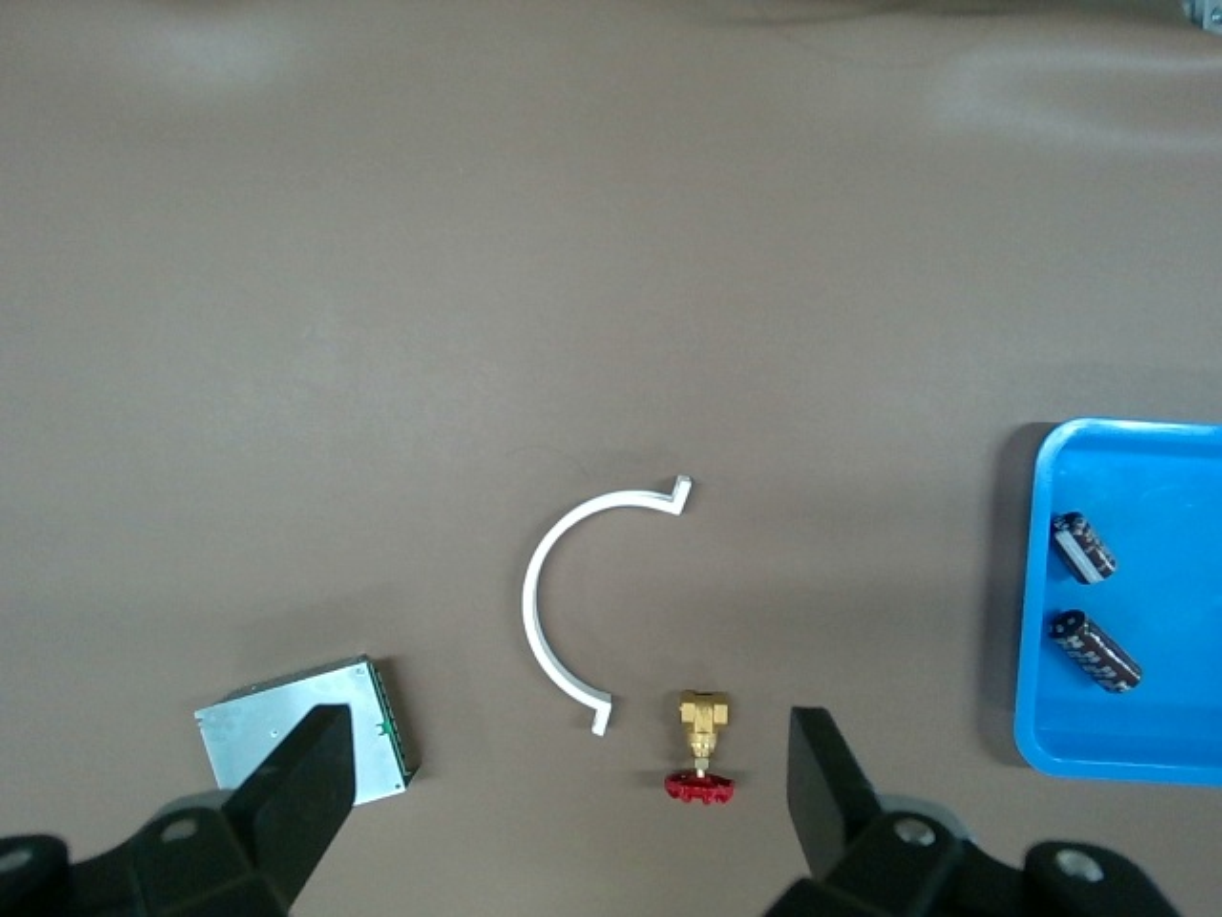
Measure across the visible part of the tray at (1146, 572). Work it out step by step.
True size: about 26.1 cm
Opposite edges: (1117, 421), (1117, 780)
Size in pixels = 780 - 421 = 359 px
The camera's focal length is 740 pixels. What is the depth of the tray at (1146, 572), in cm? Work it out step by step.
Depth = focal length * true size / size in pixels = 740 * 26.1 / 359 = 53.8 cm
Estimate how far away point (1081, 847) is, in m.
0.098
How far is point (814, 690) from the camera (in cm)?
56.4
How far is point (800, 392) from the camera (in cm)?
55.7
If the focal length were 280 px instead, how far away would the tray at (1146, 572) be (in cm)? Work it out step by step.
Depth = focal length * true size / size in pixels = 280 * 26.1 / 359 = 20.4 cm
